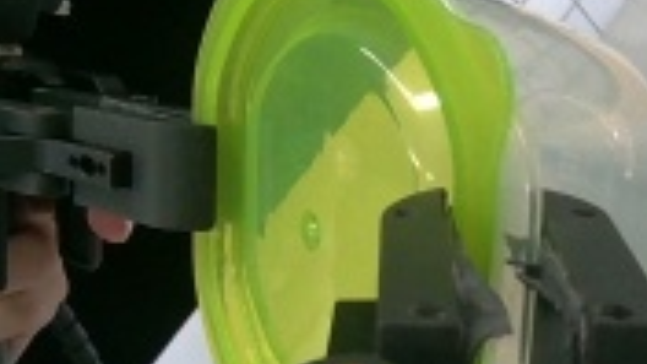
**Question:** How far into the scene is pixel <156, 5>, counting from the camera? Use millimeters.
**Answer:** 1128 mm.

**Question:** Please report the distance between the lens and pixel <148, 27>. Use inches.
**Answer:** 44.6 in.

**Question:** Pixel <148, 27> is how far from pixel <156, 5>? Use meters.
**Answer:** 0.032 m.

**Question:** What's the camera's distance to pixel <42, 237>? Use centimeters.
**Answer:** 27.3 cm.

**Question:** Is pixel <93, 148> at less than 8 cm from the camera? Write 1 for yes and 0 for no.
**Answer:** 0

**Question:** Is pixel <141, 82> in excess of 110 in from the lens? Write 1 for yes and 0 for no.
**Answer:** 0

